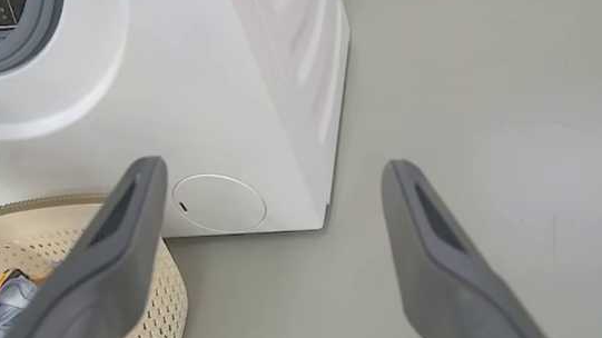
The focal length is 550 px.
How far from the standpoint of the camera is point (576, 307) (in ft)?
1.63

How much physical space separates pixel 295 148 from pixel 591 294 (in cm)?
28.3

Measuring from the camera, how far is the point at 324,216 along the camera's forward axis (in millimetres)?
611

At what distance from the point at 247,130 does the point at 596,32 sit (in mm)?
501

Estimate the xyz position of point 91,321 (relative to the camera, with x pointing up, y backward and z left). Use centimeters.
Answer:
(-2.0, -7.5, 2.8)

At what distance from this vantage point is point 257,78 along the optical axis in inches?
18.15

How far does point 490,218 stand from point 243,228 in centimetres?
26.5

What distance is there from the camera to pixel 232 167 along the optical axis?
1.828 feet

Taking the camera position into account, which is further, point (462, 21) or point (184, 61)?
point (462, 21)

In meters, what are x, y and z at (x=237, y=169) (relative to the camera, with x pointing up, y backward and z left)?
(0.000, -0.559, 0.064)

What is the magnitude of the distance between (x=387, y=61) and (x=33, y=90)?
49.3 centimetres

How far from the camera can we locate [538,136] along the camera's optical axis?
632 millimetres

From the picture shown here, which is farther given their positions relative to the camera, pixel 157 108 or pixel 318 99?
pixel 318 99

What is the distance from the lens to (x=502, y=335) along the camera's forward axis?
0.246ft

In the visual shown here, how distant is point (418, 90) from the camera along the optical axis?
2.446 ft

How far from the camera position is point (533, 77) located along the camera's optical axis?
698 millimetres

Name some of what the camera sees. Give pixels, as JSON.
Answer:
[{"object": "basket", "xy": [149, 329]}]

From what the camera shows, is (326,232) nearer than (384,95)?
Yes
